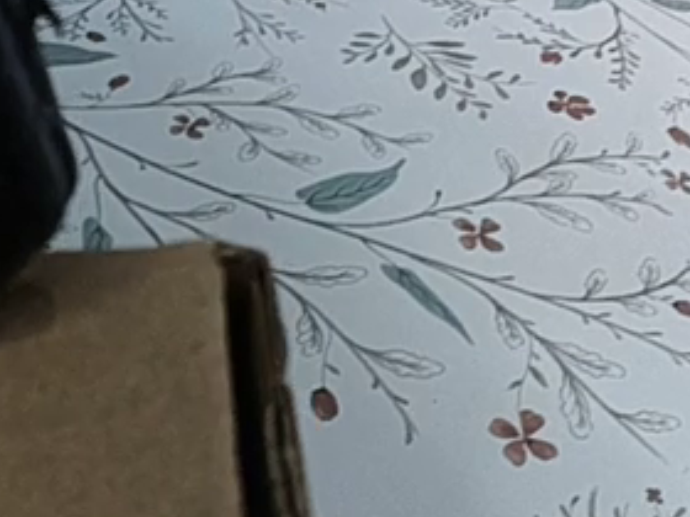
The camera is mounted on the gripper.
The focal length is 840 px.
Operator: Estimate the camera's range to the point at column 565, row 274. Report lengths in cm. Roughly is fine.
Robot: 21
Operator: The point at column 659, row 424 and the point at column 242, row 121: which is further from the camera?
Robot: point at column 242, row 121
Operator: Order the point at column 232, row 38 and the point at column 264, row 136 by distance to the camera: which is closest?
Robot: point at column 264, row 136
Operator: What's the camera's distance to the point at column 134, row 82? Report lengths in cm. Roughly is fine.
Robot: 25
